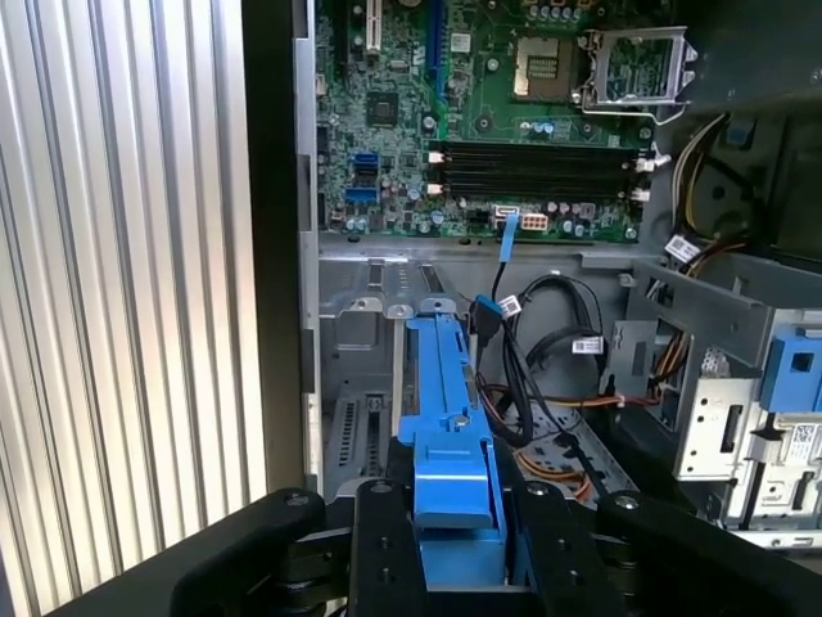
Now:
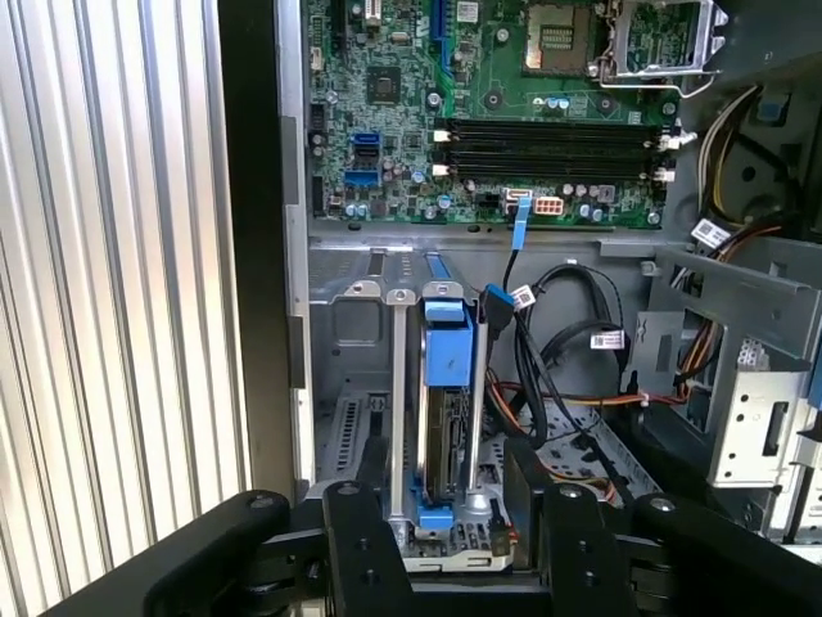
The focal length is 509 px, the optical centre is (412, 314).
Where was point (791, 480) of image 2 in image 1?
[746, 473]
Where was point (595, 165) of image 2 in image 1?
[577, 184]
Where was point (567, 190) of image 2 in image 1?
[551, 208]
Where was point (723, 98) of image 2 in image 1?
[695, 124]
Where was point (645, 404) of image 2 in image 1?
[621, 405]
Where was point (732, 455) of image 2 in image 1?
[694, 452]
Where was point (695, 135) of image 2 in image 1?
[669, 157]
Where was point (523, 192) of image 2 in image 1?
[511, 208]
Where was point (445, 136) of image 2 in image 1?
[439, 158]
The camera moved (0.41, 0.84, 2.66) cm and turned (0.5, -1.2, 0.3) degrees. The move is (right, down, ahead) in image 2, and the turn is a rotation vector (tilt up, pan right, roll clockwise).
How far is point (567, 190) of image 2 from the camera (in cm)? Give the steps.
In image 1: (551, 208)
Lens distortion: small
With the camera's turn undone = (551, 208) rotated by (-0.5, 1.2, -0.3) degrees = (562, 211)
Disparity in y = 211 - 190 = 21 px
Pixels from centre = 211 - 314 = -103 px
Depth = (focal length * move down - pixels from centre * move ahead) / disparity = (509 * 0.84 - (-103) * 2.66) / 21 = (427.56 - (-273.98)) / 21 = 701.54 / 21 = 33.4 cm
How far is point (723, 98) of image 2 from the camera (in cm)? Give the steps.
In image 1: (695, 124)
Lens distortion: small
With the camera's turn undone = (695, 124) rotated by (-0.5, 1.2, -0.3) degrees = (707, 125)
Disparity in y = 125 - 98 = 27 px
Pixels from centre = 125 - 314 = -189 px
Depth = (focal length * move down - pixels from centre * move ahead) / disparity = (509 * 0.84 - (-189) * 2.66) / 27 = (427.56 - (-502.74)) / 27 = 930.3 / 27 = 34.5 cm
